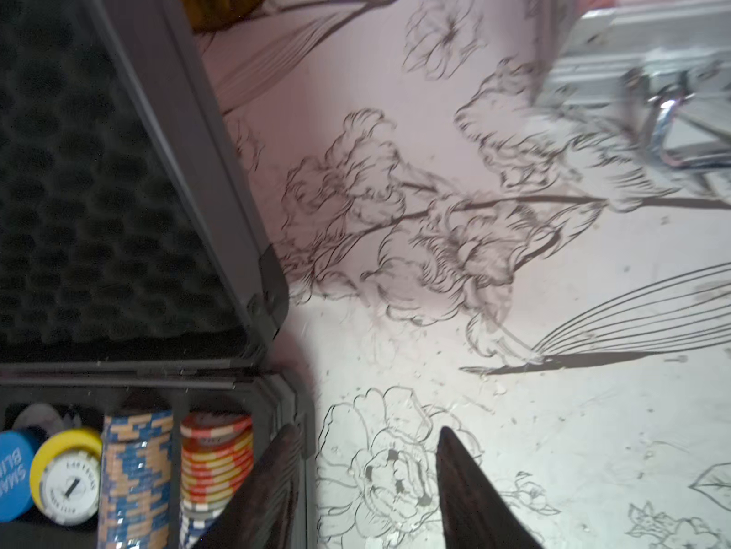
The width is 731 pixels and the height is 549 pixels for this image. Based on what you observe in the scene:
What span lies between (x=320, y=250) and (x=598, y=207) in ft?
0.560

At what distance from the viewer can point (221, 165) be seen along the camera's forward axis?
0.436ft

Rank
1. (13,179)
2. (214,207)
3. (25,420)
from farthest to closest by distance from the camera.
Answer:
(25,420), (13,179), (214,207)

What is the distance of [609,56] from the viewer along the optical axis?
0.467 feet

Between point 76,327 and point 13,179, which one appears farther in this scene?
point 76,327

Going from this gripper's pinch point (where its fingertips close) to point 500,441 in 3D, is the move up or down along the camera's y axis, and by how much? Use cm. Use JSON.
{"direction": "down", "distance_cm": 4.0}

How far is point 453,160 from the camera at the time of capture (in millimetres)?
196

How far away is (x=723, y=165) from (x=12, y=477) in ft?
1.453

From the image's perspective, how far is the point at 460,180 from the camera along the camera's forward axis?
0.636 ft

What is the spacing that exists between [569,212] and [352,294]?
13.9 cm

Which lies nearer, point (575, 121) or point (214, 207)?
point (214, 207)

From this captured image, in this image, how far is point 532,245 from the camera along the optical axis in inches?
7.08

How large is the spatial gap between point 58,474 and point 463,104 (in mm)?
326

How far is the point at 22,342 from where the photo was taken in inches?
8.41

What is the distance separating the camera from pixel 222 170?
0.133 meters

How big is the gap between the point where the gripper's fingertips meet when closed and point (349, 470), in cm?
12.3

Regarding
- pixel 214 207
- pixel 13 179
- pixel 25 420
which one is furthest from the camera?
pixel 25 420

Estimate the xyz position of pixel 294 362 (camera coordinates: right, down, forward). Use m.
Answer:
(-0.049, 0.056, 0.214)

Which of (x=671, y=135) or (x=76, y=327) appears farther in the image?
(x=76, y=327)

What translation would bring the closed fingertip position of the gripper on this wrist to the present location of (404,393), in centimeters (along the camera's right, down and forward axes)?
(2.3, 2.1, 9.6)

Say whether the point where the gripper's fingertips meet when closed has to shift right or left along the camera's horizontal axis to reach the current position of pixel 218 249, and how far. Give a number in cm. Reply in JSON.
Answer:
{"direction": "left", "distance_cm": 6.2}

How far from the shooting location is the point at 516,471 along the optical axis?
17.3cm

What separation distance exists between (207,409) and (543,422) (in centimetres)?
18.5

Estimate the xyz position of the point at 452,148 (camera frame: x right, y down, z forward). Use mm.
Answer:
(56, -76, 197)

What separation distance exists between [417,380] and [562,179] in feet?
0.466

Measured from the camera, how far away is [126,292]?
0.582 ft

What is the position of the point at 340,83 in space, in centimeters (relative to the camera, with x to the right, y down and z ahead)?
(-1.8, -13.0, 22.2)
